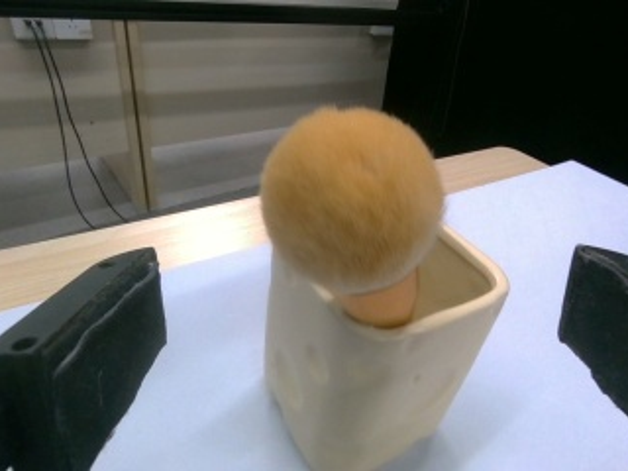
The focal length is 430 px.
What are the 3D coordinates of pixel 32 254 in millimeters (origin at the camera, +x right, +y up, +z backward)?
(-225, -15, -340)

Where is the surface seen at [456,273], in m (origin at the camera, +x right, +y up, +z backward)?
(0.067, -0.018, -0.198)

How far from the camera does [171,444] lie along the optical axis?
212 millimetres

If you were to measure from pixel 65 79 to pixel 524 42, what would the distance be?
125.5cm

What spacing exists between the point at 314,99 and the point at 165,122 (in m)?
0.60

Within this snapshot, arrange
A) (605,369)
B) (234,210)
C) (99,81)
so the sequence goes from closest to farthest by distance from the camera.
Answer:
(605,369) → (234,210) → (99,81)

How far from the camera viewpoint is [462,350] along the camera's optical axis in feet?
0.57

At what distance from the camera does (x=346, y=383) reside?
0.16m

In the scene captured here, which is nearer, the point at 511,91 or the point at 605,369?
the point at 605,369

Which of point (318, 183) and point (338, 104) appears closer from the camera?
point (318, 183)

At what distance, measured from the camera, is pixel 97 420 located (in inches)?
2.69

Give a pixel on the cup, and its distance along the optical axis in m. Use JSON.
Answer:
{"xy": [373, 383], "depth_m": 0.157}

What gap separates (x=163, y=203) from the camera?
1.55 m

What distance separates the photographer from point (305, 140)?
93mm

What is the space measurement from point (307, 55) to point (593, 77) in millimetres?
921

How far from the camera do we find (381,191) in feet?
0.30

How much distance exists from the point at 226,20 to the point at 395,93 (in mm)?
623

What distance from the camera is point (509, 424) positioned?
0.799ft
